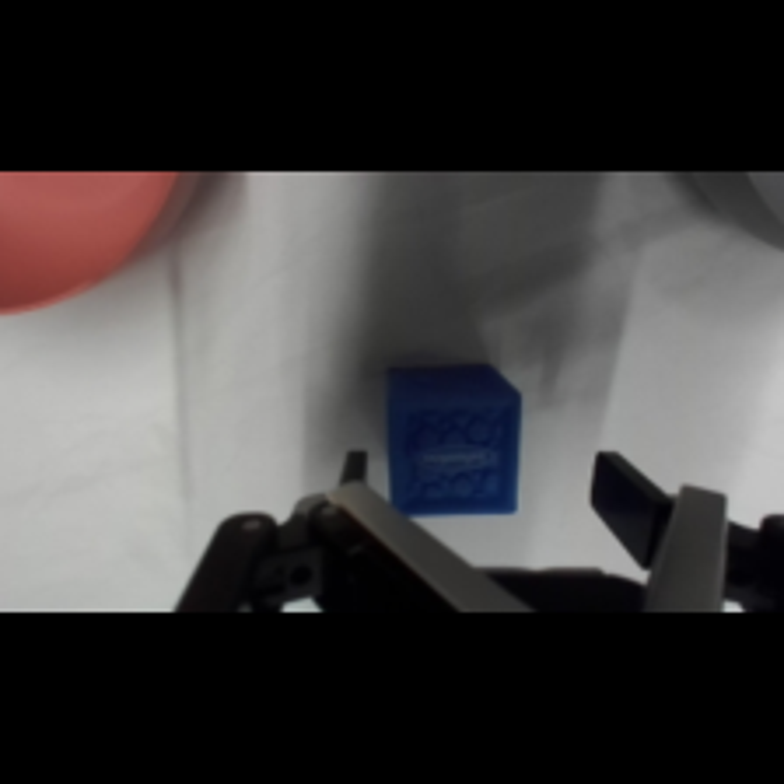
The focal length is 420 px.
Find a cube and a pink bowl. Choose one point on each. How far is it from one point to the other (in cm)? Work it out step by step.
Cube: pixel (453, 439), depth ≈ 18.0 cm
Pink bowl: pixel (71, 236), depth ≈ 19.6 cm
Gap across the image ≈ 19.7 cm
Depth gap = 19.6 - 18.0 = 1.6 cm
Distance = sqrt(gap across the image^2 + depth gap^2) = sqrt(19.7^2 + 1.6^2) = 19.8 cm
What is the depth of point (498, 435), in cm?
17.9
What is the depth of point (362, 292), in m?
0.211
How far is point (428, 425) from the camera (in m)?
0.177
